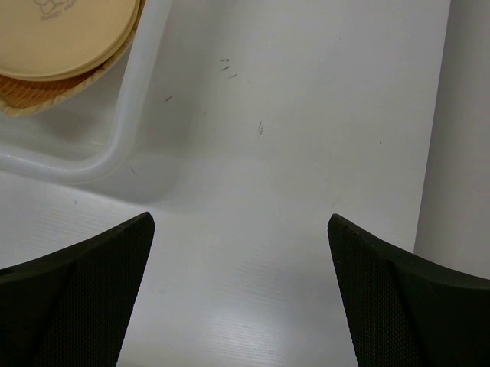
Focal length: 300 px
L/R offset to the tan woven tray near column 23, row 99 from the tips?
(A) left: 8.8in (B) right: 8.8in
A
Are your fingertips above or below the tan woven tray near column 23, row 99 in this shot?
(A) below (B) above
A
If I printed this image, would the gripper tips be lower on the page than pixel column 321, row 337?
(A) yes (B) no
B
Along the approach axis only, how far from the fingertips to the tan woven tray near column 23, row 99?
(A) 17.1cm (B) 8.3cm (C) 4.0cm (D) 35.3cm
A
